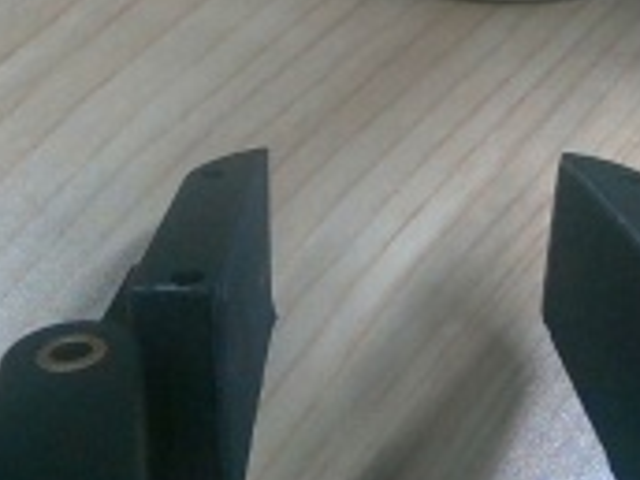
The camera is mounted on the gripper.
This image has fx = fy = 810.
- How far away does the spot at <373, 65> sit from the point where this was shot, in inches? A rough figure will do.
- about 5 inches
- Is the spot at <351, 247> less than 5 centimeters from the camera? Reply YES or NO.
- NO
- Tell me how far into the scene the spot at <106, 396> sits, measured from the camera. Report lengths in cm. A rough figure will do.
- about 6 centimeters
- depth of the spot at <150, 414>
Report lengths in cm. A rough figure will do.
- about 7 centimeters
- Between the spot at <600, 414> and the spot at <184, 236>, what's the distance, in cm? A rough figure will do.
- about 5 centimeters
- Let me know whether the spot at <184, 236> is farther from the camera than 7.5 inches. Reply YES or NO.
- NO
